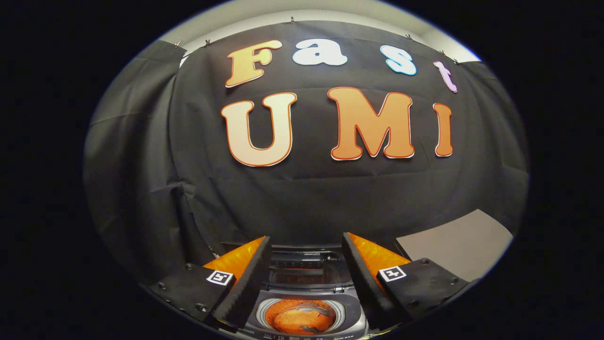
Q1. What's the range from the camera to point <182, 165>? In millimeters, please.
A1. 574 mm.

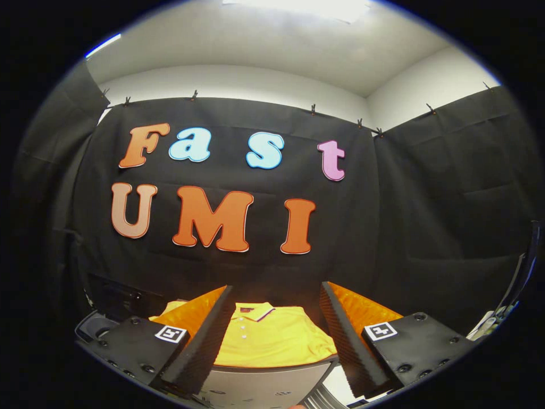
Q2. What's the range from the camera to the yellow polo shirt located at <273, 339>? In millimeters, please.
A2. 294 mm.

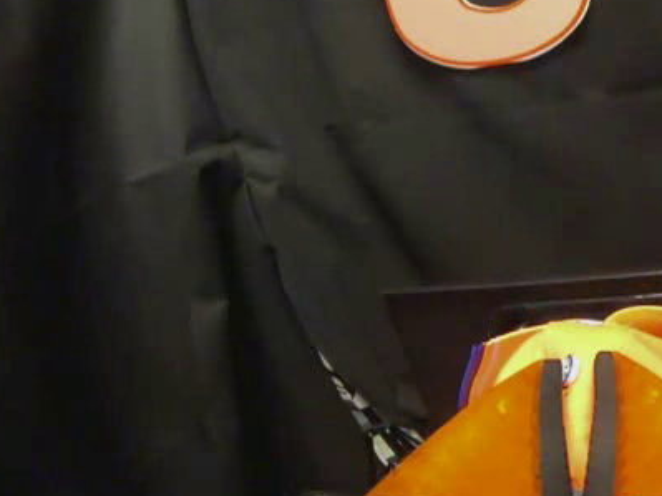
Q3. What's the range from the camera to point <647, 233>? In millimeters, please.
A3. 618 mm.

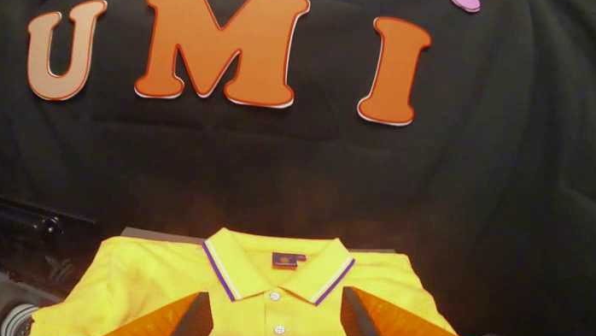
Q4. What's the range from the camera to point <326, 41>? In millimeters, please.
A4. 603 mm.

